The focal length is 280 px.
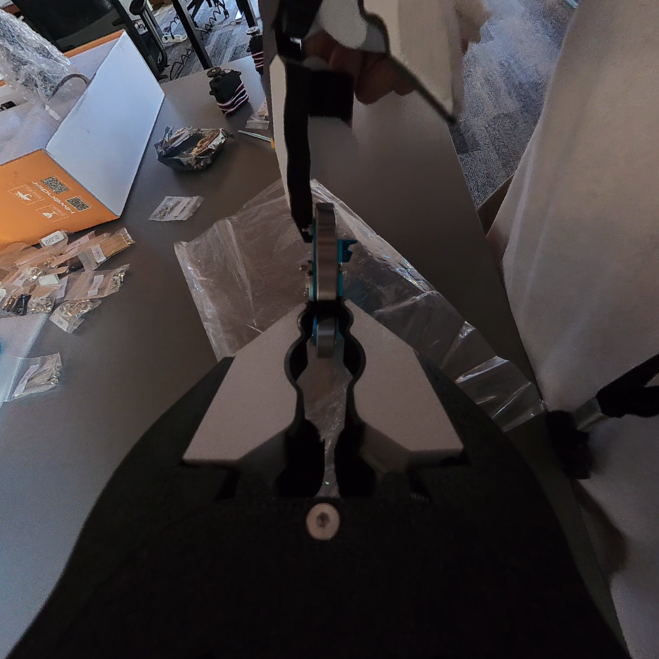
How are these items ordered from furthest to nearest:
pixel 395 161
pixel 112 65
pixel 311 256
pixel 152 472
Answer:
pixel 112 65 → pixel 395 161 → pixel 311 256 → pixel 152 472

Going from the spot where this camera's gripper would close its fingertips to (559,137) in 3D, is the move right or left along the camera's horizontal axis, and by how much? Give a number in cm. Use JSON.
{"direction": "right", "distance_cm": 11.9}

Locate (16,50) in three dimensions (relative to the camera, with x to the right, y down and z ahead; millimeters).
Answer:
(-413, -368, 366)

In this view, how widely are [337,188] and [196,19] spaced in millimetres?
4809

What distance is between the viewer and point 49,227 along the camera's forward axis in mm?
342

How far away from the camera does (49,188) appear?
302mm

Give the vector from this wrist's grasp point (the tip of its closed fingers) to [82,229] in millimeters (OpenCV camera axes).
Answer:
(-316, -113, 201)

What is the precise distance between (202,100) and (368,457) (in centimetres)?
60.1

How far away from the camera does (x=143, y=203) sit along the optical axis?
35.3cm

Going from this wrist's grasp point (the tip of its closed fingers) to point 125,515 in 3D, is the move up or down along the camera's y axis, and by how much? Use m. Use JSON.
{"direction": "down", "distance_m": 0.051}

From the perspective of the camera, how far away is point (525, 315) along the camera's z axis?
0.180m

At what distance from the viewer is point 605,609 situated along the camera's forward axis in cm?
12.2

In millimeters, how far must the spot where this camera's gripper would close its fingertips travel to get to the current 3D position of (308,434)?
90

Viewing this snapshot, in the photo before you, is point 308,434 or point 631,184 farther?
point 308,434

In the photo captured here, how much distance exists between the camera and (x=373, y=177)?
0.926 feet

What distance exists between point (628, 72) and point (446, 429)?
6.23 inches

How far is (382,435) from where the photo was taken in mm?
69

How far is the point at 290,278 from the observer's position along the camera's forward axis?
245 millimetres

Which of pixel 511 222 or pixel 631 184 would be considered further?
pixel 511 222

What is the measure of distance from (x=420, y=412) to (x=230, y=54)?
3756 mm

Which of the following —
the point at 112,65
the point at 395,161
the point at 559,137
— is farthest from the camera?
the point at 112,65

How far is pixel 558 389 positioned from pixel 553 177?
0.383 feet

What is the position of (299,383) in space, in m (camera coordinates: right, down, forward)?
(-0.022, 0.039, 0.201)

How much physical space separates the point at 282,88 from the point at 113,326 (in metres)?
0.251

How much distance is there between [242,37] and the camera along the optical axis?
2747mm

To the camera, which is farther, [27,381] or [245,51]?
[245,51]

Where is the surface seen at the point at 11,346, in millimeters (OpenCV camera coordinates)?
(-324, 18, 282)
